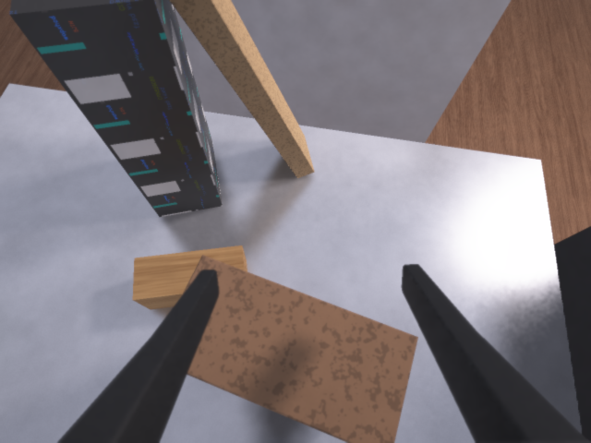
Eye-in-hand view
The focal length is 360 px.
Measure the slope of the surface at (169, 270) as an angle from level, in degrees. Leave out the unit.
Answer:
0
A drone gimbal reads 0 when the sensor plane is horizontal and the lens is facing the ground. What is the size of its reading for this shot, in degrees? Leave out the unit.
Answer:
24
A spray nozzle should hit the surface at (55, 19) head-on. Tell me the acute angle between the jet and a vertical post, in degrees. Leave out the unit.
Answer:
90
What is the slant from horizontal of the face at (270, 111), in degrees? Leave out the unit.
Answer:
90
